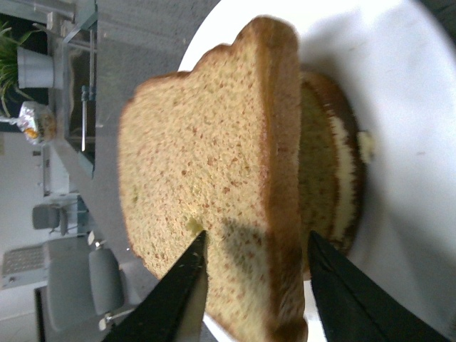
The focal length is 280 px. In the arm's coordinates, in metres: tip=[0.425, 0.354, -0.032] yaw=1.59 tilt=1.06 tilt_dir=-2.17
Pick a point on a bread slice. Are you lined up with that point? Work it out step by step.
Bread slice: at (208, 154)
Spot straight below the gripper: (250, 238)
Error right in the picture: about -0.020 m
Error up in the picture: about 0.030 m
Picture right, in the arm's axes = (cos(yaw), sin(yaw)) = (cos(1.59), sin(1.59)) = (-0.019, 1.000)
Picture up, in the arm's axes = (-sin(yaw), cos(yaw)) = (-1.000, -0.019)
Move = error right * picture right + error up * picture up = -0.020 * (-0.019, 1.000) + 0.030 * (-1.000, -0.019) = (-0.030, -0.021) m
New position = tip + move = (0.425, 0.354) + (-0.030, -0.021) = (0.395, 0.333) m
Distance to move = sqrt((-0.030)^2 + (-0.021)^2) = 0.037 m
Lined up (within 0.02 m)? 0.037 >= 0.02, so no
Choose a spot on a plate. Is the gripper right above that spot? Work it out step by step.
Plate: at (385, 50)
Spot straight below the gripper: (250, 238)
Error right in the picture: about 0.025 m
Error up in the picture: about 0.070 m
Picture right, in the arm's axes = (cos(yaw), sin(yaw)) = (cos(1.59), sin(1.59)) = (-0.019, 1.000)
Picture up, in the arm's axes = (-sin(yaw), cos(yaw)) = (-1.000, -0.019)
Move = error right * picture right + error up * picture up = 0.025 * (-0.019, 1.000) + 0.070 * (-1.000, -0.019) = (-0.070, 0.024) m
New position = tip + move = (0.425, 0.354) + (-0.070, 0.024) = (0.355, 0.378) m
Distance to move = sqrt((-0.070)^2 + 0.024^2) = 0.074 m
Lined up (within 0.02 m)? 0.074 >= 0.02, so no
